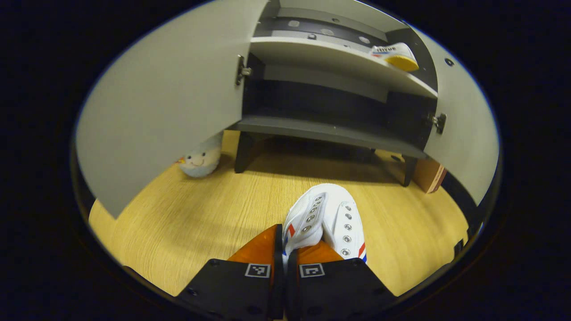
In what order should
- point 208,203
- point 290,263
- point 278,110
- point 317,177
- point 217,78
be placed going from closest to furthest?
point 290,263, point 217,78, point 208,203, point 317,177, point 278,110

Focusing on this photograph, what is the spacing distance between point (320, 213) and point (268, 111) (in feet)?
1.049

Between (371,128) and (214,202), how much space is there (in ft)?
1.402

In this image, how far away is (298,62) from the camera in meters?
0.300

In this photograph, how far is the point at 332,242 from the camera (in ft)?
0.312

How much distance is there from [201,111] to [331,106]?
0.451 meters

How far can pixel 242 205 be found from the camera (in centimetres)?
21.2

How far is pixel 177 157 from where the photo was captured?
10.0cm

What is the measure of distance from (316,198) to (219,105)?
17.3cm

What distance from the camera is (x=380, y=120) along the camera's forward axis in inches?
17.79

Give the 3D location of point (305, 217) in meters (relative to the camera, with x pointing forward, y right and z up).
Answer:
(0.129, 0.020, -0.060)

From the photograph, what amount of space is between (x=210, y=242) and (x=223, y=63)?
10.17 inches

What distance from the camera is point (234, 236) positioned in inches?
6.27

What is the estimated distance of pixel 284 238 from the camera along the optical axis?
0.115 metres

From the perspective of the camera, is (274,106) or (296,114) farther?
(274,106)

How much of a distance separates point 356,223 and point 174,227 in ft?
0.776

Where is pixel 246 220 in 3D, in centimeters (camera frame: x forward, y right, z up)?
(18.7, -5.6, -9.5)

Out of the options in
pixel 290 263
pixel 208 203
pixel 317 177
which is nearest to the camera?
pixel 290 263

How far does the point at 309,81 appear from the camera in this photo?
15.50 inches

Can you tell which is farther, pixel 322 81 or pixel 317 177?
pixel 322 81

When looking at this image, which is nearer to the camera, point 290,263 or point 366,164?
point 290,263

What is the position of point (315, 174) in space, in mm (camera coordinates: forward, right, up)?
(315, 69, -29)

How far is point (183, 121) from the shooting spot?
9.6 cm
